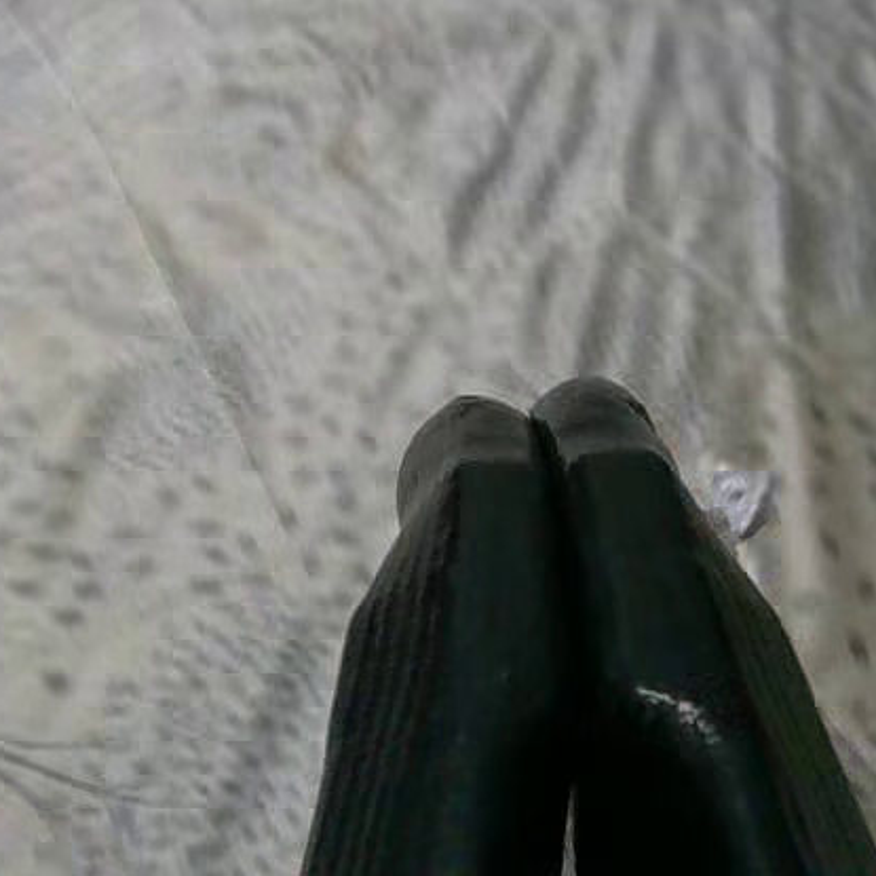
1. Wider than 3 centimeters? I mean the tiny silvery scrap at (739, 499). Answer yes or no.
no
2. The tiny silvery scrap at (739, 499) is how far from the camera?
roughly 26.6 centimeters
